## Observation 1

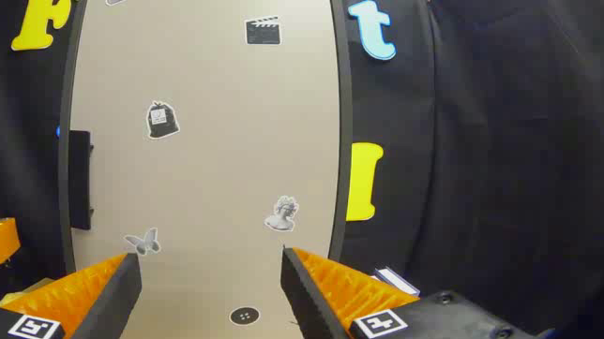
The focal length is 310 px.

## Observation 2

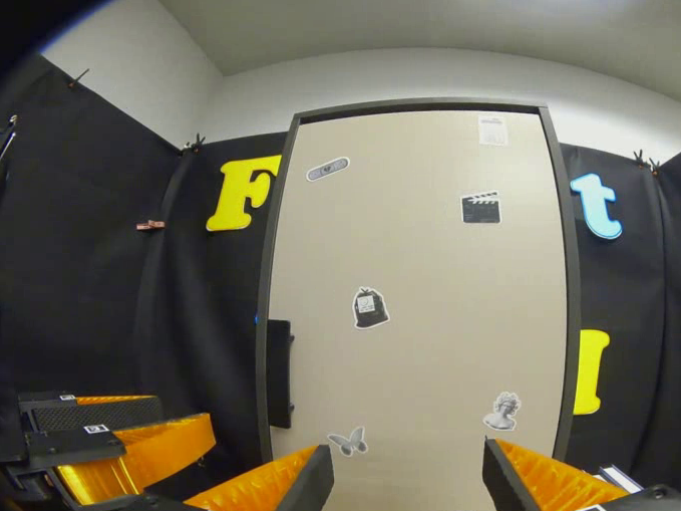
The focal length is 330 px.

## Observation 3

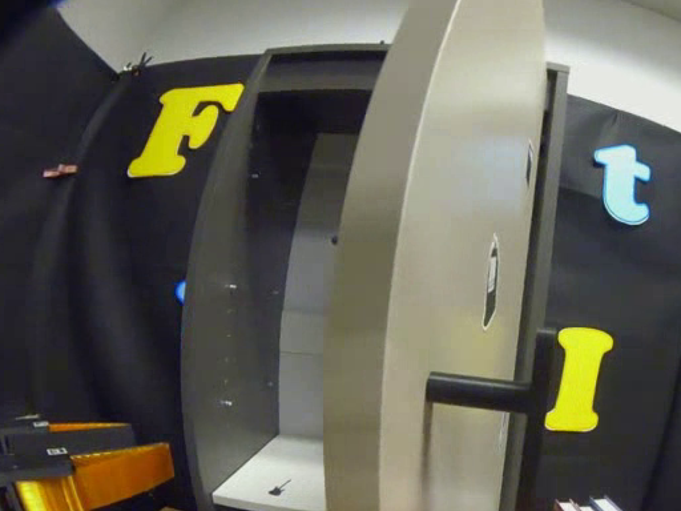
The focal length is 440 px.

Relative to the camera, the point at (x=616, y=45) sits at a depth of 0.987 m.
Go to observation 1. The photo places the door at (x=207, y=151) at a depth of 0.325 m.
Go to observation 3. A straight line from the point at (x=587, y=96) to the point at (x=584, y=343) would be 0.750 m long.
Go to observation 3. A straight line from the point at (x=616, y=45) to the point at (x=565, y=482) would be 1.440 m long.
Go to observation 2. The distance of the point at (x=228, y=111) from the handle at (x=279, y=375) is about 1.384 m.
